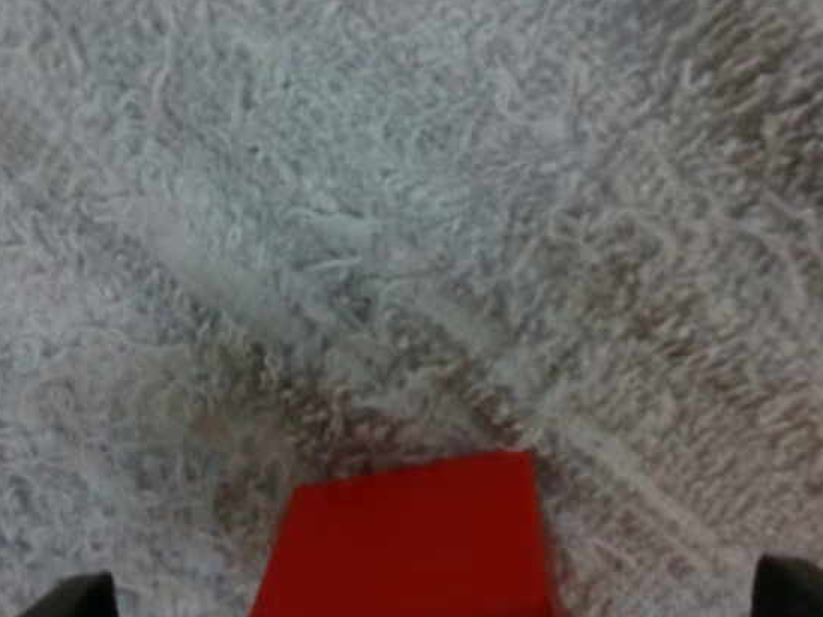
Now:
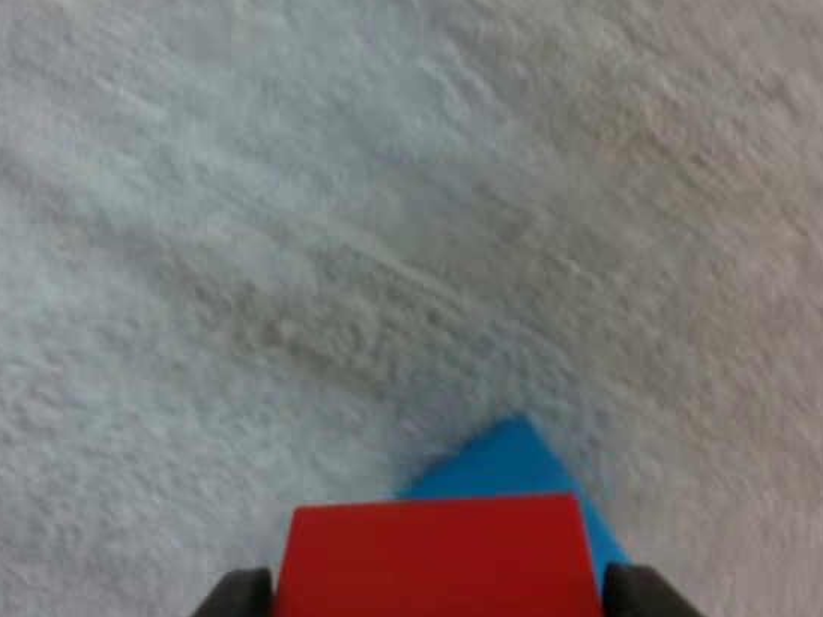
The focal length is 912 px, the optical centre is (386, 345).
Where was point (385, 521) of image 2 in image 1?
moved
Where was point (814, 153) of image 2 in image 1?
out of view
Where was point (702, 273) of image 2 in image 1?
out of view
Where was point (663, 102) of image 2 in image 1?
out of view
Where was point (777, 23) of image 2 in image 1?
out of view
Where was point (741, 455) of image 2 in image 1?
out of view
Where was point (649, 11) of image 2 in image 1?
out of view
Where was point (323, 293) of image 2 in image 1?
hidden
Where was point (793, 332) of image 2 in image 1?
out of view
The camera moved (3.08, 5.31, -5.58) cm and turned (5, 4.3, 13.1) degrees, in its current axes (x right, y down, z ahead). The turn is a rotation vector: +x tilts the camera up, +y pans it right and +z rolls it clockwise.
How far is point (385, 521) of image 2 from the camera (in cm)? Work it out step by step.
In image 1: it moved, so can't triangulate
Depth by eye ≈ 11.2 cm
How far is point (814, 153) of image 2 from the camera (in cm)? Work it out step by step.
In image 1: out of view, so can't triangulate
Depth by eye ≈ 20.7 cm
